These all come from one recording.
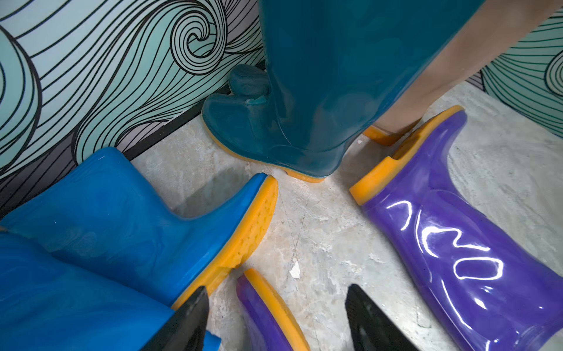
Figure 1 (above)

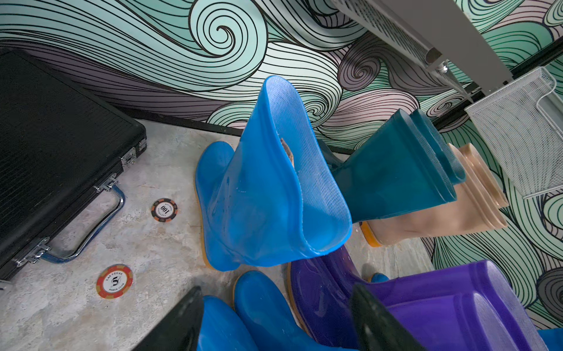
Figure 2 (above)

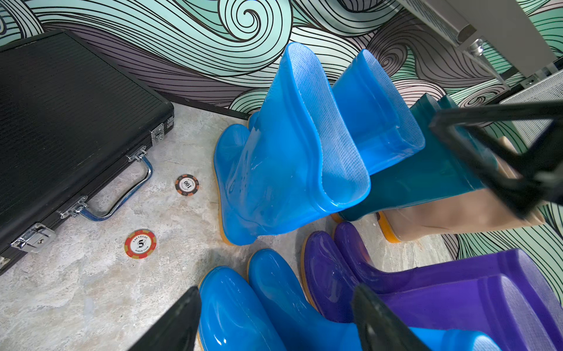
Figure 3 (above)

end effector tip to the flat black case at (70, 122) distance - 36cm.
